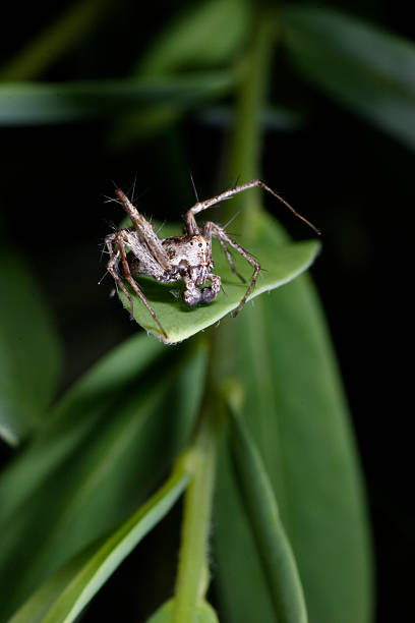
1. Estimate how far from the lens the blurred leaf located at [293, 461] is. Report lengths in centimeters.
7.2 cm
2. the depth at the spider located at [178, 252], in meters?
0.064 m
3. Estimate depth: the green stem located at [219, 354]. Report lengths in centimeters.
6.6 cm
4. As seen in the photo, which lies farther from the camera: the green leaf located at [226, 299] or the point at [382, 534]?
the point at [382, 534]
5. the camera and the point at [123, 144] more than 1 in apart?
yes
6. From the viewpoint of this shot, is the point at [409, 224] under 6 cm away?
no
